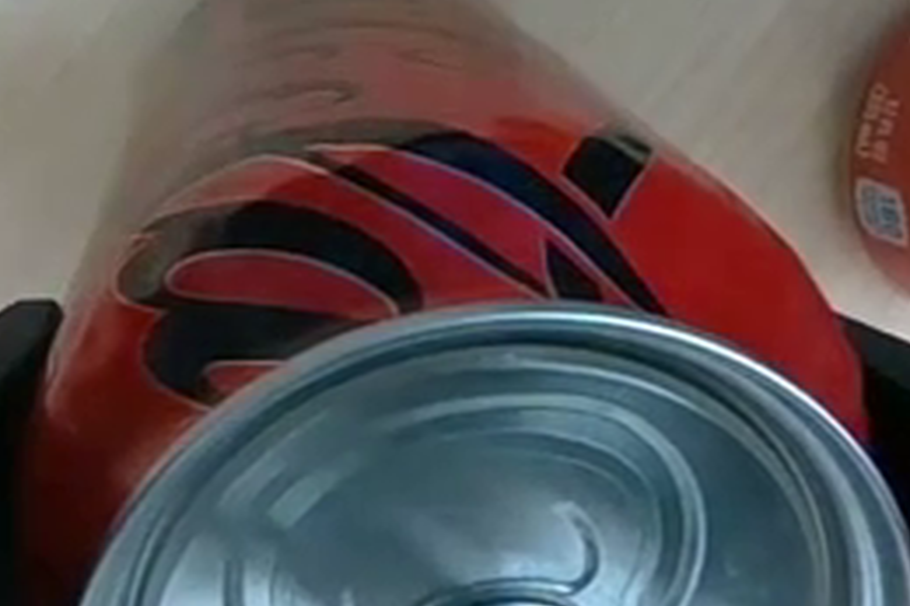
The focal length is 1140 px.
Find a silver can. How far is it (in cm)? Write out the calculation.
Position in the image: (502, 576)
Endpoints: (106, 556), (908, 556)
Apparent size = 908 - 106 = 802 px
Actual size ~ 5.1 cm
Distance = focal length * actual size / apparent size = 1140 * 5.1 / 802 = 7.2 cm
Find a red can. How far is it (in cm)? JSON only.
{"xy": [386, 166], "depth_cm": 7.5}
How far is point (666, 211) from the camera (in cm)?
7.6
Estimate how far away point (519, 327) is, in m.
0.067
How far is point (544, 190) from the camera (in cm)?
7.5
